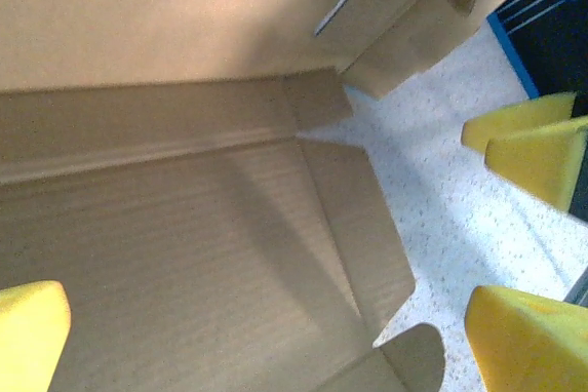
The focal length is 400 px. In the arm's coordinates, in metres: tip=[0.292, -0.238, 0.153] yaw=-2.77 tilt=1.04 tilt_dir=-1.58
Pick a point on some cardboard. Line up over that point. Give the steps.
Cardboard: at (167, 263)
Spot straight below the gripper: (121, 329)
Gap right in the image ≈ 0.020 m
Gap up in the image ≈ 0.035 m
Image right, in the arm's axes = (cos(yaw), sin(yaw)) = (cos(-2.77), sin(-2.77)) = (-0.932, -0.363)
Image up, in the arm's axes = (-sin(yaw), cos(yaw)) = (0.363, -0.932)
Move = gap right × image right + gap up × image up = 0.020 × (-0.932, -0.363) + 0.035 × (0.363, -0.932) = (-0.006, -0.040) m
Goal = tip + move = (0.292, -0.238) + (-0.006, -0.040) = (0.286, -0.278) m
Length of the move = √((-0.006)² + (-0.040)²) = 0.040 m
Already lined up (within 0.02 m)? 0.040 ≥ 0.02, so no
